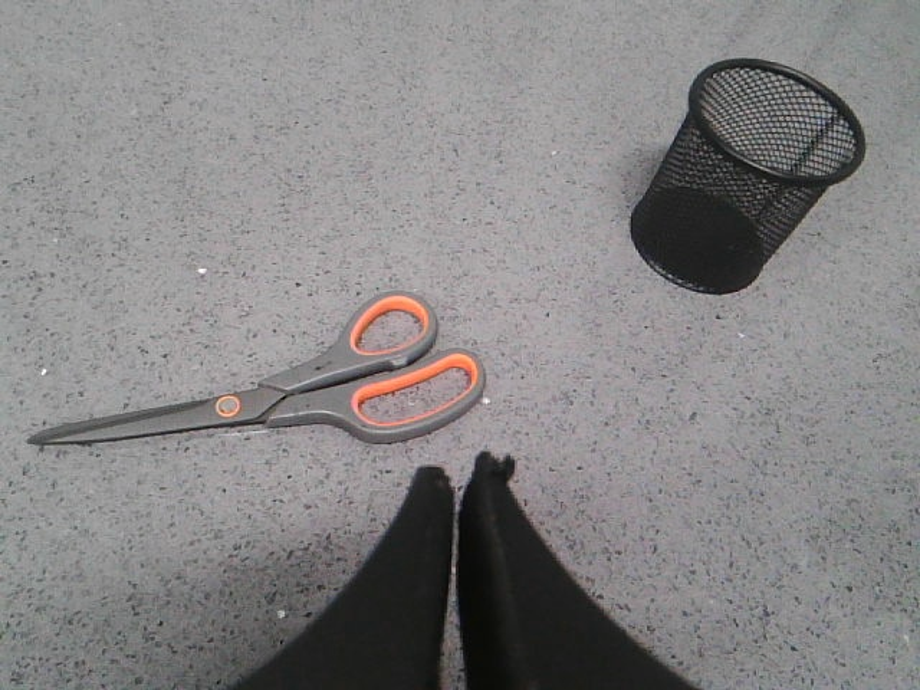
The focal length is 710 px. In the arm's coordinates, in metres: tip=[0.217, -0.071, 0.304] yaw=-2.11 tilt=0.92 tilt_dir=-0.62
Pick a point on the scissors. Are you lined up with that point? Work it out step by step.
Scissors: pixel (327, 388)
Going straight down, the gripper lands at: (384, 662)
Offset right in the image: about -0.036 m
Offset up in the image: about 0.114 m
Image right, in the arm's axes = (cos(yaw), sin(yaw)) = (cos(-2.11), sin(-2.11)) = (-0.513, -0.858)
Image up, in the arm's axes = (-sin(yaw), cos(yaw)) = (0.858, -0.513)
Move = offset right * image right + offset up * image up = -0.036 * (-0.513, -0.858) + 0.114 * (0.858, -0.513) = (0.116, -0.028) m
Target = tip + move = (0.217, -0.071) + (0.116, -0.028) = (0.333, -0.099) m
Distance to move = sqrt(0.116^2 + (-0.028)^2) = 0.119 m
Lined up (within 0.02 m)? 0.119 >= 0.02, so no
